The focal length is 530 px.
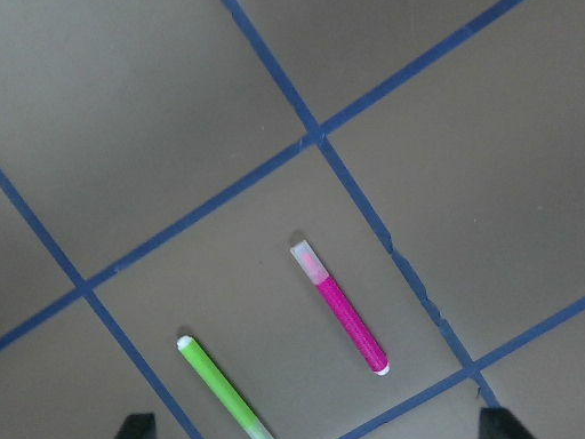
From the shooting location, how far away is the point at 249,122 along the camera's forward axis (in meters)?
0.423

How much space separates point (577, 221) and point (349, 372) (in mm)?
222

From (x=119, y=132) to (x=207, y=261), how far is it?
12.7 cm

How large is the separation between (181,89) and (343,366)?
0.874 feet

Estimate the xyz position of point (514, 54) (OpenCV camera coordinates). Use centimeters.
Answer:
(16.7, -12.4, 40.9)

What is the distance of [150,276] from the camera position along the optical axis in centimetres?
44.8

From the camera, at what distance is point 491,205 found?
42.9 centimetres

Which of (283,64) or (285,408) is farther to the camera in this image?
(285,408)

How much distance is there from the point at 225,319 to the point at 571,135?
1.027ft

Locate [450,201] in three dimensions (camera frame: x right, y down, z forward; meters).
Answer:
(0.126, -0.014, 0.429)

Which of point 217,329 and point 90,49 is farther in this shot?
point 217,329

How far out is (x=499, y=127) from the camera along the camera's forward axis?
1.371 ft

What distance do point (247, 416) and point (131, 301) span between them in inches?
5.55

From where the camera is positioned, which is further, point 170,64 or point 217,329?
point 217,329

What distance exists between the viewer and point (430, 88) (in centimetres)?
41.5

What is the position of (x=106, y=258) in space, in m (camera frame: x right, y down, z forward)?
(-0.158, 0.033, 0.446)

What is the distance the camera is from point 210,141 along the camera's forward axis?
42.7 centimetres

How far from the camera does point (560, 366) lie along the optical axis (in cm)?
44.9

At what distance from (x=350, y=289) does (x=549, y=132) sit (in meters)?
0.197

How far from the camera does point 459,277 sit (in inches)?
17.30

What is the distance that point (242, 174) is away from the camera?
43.0 cm
